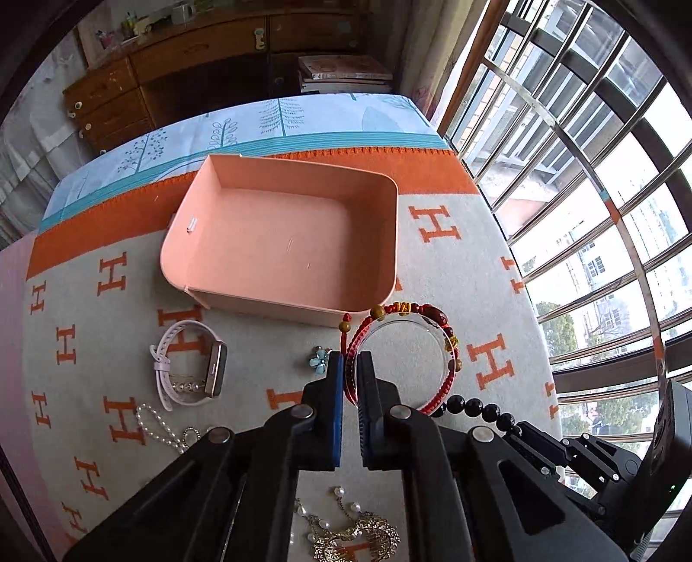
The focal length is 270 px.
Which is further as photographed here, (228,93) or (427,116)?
(228,93)

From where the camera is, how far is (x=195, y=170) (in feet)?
0.804

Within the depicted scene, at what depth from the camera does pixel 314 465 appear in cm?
6.4

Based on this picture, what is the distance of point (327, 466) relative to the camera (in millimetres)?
64

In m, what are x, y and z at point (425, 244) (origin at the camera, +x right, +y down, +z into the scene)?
(0.077, -0.046, 0.242)

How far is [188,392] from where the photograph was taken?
0.173m

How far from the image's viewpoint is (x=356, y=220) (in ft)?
0.779

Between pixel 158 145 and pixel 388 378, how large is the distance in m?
0.407

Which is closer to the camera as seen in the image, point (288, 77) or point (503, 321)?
point (503, 321)

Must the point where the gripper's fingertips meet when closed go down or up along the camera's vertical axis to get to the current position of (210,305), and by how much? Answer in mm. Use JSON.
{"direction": "up", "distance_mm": 25}

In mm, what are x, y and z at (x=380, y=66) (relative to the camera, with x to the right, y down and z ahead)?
(110, -694, 586)

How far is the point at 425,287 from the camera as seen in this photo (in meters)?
0.227

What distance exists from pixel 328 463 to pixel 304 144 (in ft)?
1.010

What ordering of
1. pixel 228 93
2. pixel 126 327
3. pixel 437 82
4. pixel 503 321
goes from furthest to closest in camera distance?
pixel 228 93 → pixel 437 82 → pixel 503 321 → pixel 126 327

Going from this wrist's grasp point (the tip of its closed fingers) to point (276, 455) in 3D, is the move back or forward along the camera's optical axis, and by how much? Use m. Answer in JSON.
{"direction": "back", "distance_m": 0.072}

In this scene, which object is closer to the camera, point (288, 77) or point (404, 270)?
point (404, 270)

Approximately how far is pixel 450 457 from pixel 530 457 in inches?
5.03

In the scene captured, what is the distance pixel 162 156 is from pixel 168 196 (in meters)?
0.087

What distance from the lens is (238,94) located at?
87.5 cm

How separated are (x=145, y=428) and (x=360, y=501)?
0.612 feet

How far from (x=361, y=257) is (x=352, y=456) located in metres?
0.163

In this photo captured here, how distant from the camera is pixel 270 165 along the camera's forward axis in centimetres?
20.4

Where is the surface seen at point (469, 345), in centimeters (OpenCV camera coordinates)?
(11.0, 4.6, 21.4)

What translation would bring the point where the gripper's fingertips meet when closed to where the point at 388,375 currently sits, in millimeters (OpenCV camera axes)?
(35, 29, 68)

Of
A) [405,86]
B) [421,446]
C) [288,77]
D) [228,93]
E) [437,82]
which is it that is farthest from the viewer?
[228,93]

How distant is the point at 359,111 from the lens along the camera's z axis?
31.3cm

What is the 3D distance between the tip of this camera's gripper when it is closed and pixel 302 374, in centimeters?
7.3
